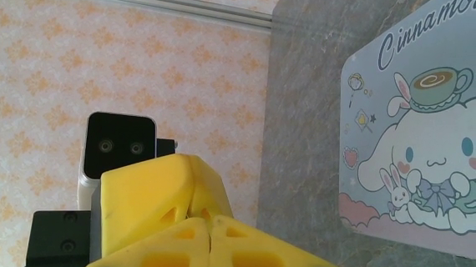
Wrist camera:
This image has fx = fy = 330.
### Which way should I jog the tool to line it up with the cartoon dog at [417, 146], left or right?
right

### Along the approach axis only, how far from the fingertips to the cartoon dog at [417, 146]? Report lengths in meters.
0.076

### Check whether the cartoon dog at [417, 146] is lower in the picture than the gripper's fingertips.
no

